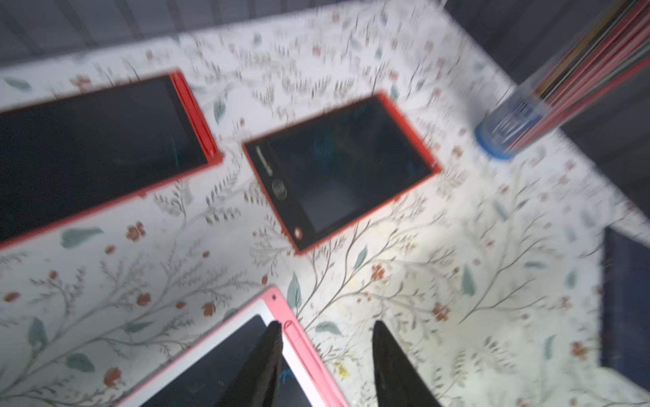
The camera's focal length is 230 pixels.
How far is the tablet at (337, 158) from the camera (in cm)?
28.9
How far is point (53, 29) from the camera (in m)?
0.280
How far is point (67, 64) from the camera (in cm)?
27.1
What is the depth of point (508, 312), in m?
0.251
